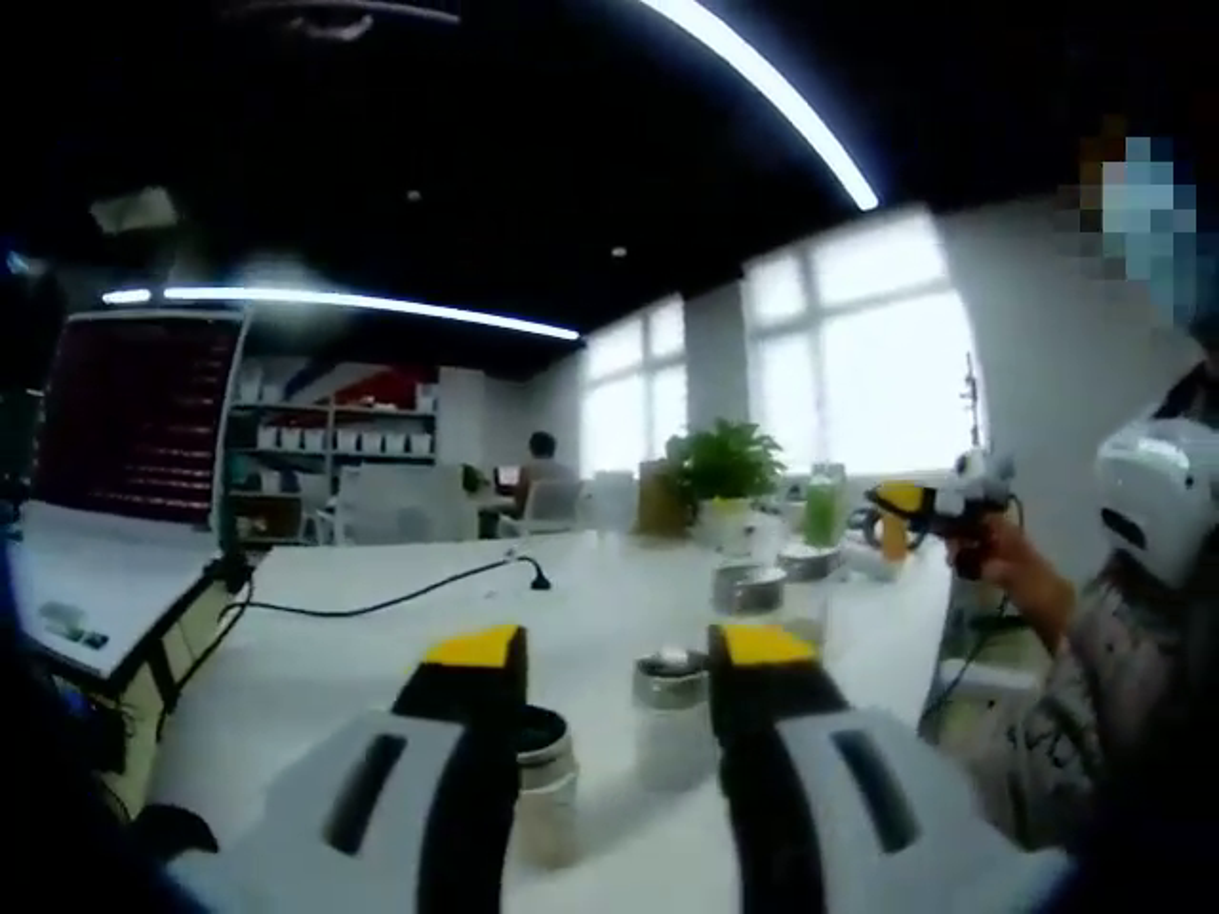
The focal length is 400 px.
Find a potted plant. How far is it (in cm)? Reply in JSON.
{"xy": [726, 465], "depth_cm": 111.7}
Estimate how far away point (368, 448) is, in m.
4.337
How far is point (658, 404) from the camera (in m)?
3.828
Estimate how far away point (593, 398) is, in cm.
471.8
